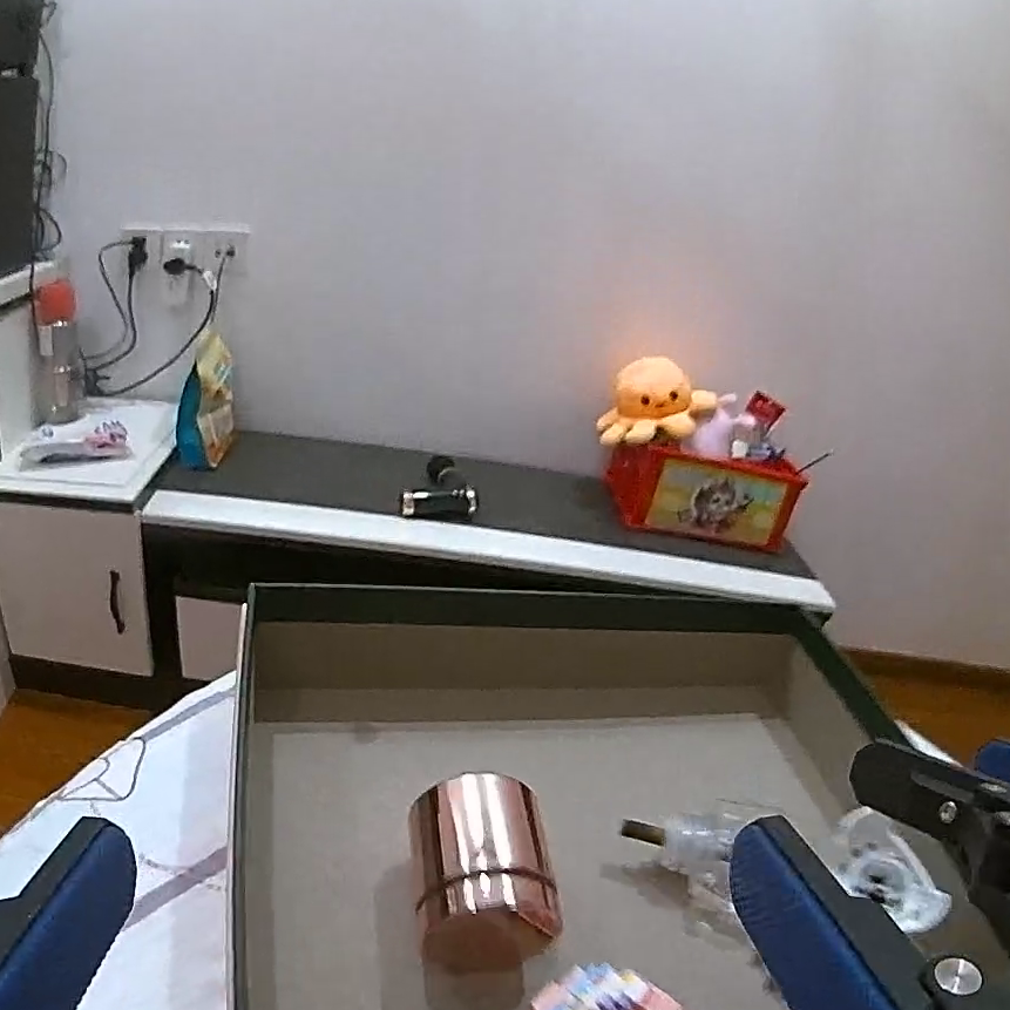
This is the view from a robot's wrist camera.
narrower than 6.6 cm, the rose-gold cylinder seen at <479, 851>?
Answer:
yes
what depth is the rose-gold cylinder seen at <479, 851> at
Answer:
8.1 in
